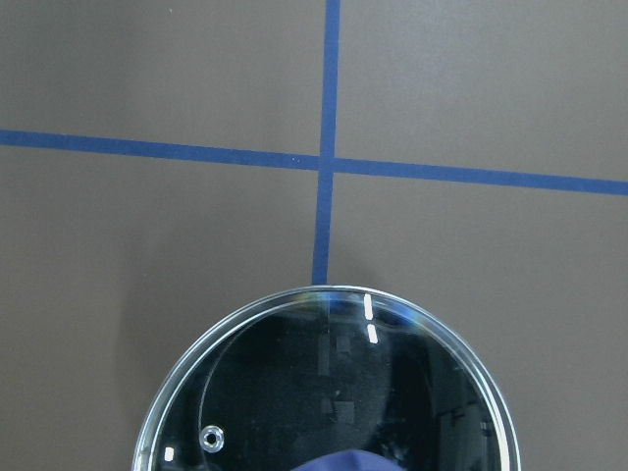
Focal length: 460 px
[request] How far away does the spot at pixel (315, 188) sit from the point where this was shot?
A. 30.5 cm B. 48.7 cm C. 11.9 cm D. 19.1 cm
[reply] A
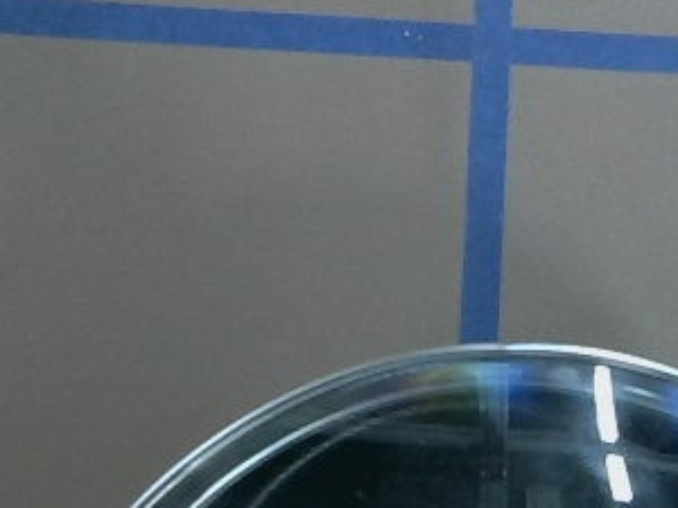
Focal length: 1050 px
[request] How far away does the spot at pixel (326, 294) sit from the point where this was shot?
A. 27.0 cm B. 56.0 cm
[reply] A
